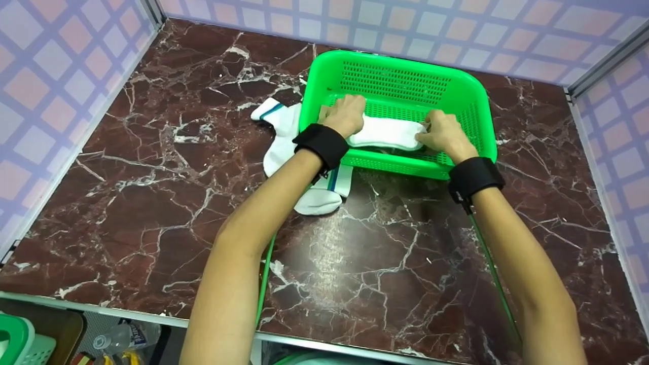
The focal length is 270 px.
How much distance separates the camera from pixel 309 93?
52.7 centimetres

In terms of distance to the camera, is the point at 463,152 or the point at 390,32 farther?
the point at 390,32

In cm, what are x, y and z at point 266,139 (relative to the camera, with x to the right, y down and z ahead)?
(-13.3, -10.6, 58.6)

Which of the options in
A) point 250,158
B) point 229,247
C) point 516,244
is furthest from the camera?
point 250,158

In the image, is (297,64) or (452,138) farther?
(297,64)

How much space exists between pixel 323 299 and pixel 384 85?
1.600ft

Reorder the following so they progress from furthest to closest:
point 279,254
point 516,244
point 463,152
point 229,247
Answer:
point 279,254 > point 463,152 > point 516,244 > point 229,247

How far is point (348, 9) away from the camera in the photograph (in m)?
0.68

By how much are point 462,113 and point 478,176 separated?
0.26m

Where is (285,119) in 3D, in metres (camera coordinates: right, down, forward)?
(-0.090, -0.149, 0.583)

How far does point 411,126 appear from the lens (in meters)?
0.57

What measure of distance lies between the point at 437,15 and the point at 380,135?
0.37 meters

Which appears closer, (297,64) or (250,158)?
(250,158)

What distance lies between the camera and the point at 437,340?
1.449 ft

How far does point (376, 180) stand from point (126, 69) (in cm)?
70.3

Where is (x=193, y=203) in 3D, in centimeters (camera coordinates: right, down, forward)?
(-25.4, 3.0, 50.5)

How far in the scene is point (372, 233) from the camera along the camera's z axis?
51.2 centimetres

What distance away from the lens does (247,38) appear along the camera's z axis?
2.334 ft

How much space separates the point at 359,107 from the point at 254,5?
48.5cm

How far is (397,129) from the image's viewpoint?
1.848ft

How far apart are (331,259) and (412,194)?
0.721ft

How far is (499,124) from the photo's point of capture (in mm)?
662

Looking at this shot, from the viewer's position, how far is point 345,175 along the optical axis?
21.55 inches
